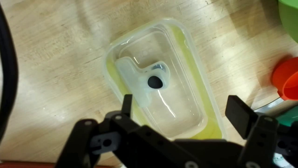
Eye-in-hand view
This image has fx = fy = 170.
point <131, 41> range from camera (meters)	0.254
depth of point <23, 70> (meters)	0.250
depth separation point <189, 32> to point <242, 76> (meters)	0.045
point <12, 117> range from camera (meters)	0.277
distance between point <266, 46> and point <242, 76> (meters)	0.061
